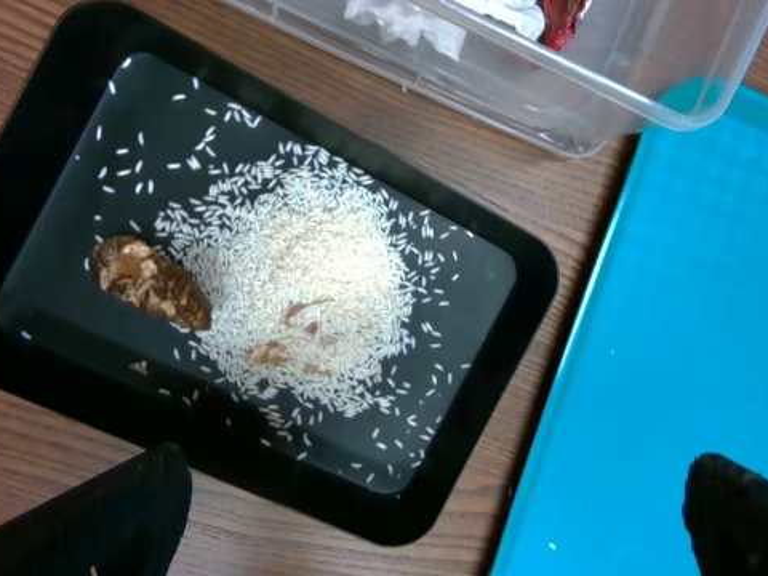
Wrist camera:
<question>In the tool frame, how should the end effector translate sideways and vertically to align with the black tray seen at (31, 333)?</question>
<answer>Left by 217 millimeters, down by 69 millimeters.</answer>
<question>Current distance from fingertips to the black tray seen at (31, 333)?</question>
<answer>280 millimeters.</answer>
